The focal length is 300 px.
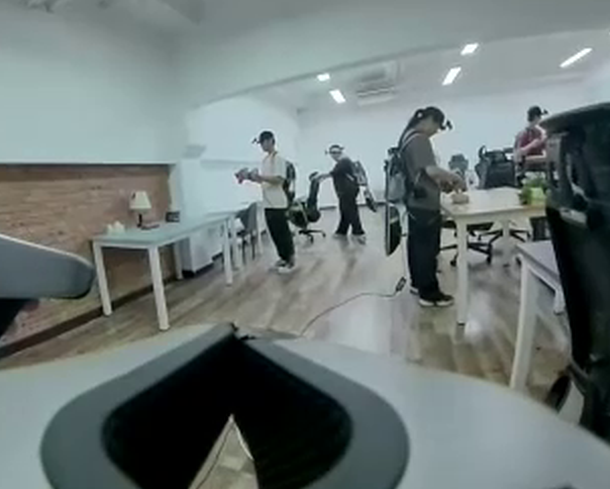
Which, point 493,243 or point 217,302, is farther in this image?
point 493,243

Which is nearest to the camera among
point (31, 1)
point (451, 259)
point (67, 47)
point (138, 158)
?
point (31, 1)

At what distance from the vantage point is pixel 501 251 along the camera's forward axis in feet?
10.90

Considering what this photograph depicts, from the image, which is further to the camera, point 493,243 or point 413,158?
point 493,243

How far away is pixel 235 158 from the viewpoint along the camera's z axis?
4315mm

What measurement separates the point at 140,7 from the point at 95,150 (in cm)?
165.5

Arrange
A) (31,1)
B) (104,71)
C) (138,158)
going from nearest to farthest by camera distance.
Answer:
1. (31,1)
2. (104,71)
3. (138,158)

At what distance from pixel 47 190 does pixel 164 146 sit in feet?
4.71

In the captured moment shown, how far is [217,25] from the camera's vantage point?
2.72 metres

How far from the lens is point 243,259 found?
3.99m

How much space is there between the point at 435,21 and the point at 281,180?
2.24 m

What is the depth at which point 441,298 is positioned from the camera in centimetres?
241.4

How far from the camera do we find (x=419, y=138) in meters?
2.21

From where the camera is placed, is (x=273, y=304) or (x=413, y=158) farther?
(x=273, y=304)

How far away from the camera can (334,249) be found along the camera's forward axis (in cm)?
430.0

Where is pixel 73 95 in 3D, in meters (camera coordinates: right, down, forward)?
(-1.907, -1.179, 1.847)

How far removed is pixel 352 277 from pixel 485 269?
1.30 m

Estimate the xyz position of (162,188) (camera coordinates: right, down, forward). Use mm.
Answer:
(-1604, -592, 3153)

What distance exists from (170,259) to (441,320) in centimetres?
272.5

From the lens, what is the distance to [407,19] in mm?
2340

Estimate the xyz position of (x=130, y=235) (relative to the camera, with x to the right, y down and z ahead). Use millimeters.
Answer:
(-1493, -27, 2368)

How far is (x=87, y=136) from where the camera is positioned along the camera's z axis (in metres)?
2.06

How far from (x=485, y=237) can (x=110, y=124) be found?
437.2 cm
